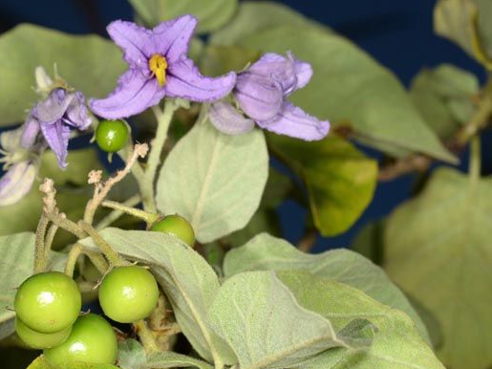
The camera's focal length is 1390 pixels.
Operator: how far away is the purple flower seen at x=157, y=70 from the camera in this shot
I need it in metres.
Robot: The purple flower seen at x=157, y=70 sits about 0.224 metres away.
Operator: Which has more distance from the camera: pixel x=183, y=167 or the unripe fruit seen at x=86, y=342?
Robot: Pixel x=183, y=167 is the farther one.
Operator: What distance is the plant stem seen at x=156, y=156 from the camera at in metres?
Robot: About 0.233 metres from the camera.
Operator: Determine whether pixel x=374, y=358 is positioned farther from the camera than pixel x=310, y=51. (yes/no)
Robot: no
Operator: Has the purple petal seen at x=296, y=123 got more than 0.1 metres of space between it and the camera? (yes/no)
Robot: yes
